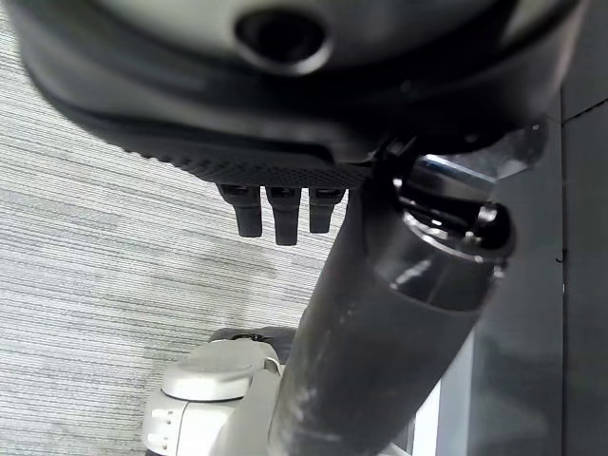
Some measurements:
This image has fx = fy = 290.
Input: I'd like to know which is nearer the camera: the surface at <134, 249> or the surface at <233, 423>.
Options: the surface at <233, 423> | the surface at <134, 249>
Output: the surface at <233, 423>
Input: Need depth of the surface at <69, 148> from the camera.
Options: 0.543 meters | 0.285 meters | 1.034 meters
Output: 0.543 meters
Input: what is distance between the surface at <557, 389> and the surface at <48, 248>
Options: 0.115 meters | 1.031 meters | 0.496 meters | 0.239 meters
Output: 1.031 meters
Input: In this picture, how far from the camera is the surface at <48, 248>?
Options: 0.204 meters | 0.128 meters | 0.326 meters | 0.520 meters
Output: 0.520 meters
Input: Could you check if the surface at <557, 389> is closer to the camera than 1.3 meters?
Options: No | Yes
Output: Yes
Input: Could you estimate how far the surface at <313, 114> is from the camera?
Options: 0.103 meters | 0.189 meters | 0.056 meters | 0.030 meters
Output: 0.056 meters
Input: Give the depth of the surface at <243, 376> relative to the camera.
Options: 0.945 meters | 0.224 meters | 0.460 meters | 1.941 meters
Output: 0.224 meters
